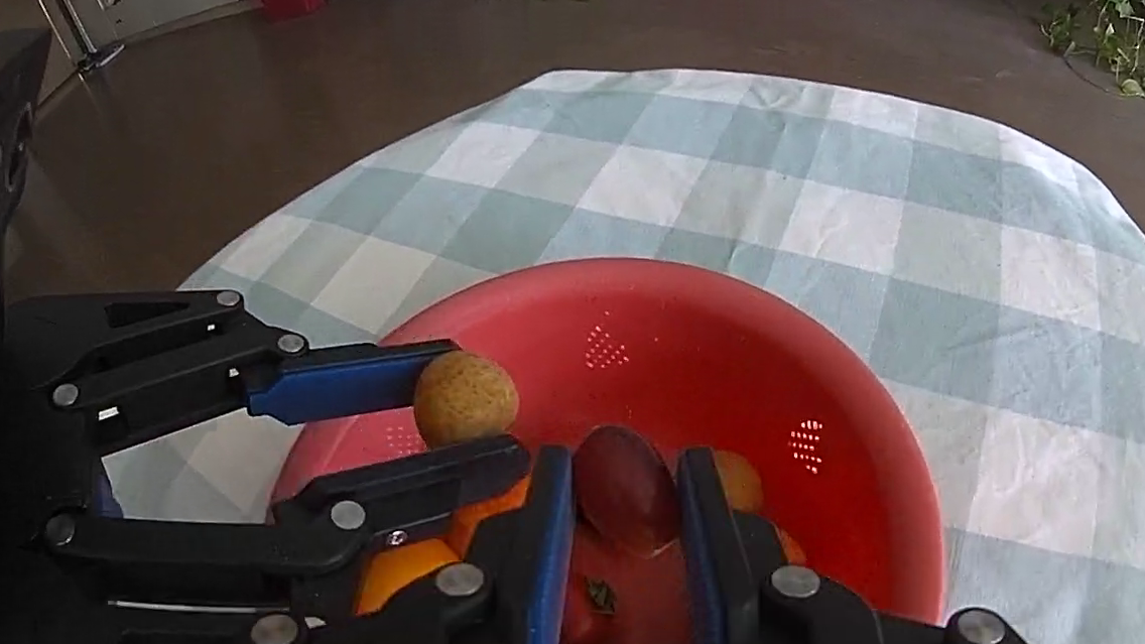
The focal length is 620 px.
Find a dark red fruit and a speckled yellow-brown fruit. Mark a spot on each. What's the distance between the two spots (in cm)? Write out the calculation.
Dark red fruit: at (622, 480), depth ~ 11.7 cm
Speckled yellow-brown fruit: at (466, 398), depth ~ 14.7 cm
Difference in the image plane ~ 4.0 cm
Depth difference = 14.7 - 11.7 = 3.0 cm
Distance = sqrt(difference in the image plane**2 + depth difference**2) = sqrt(4.0**2 + 3.0**2) = 5.0 cm
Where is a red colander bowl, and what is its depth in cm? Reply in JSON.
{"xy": [695, 357], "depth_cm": 20.9}
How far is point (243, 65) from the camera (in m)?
2.040
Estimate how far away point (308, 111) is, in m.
1.589
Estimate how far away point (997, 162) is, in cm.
29.5
